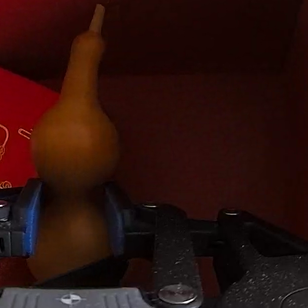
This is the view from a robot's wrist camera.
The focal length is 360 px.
1. the depth at the tan gourd at column 75, row 141? Answer in inches.
5.2
2. depth from camera for the point at column 25, row 66
Answer in inches.
8.6
3. Quick check: how far is the point at column 66, row 55 from the tan gourd at column 75, row 141? Answer in inches.
3.4
4. Tell me how far into the scene the point at column 161, row 304 sits, measured from the camera. Answer in inches.
2.4
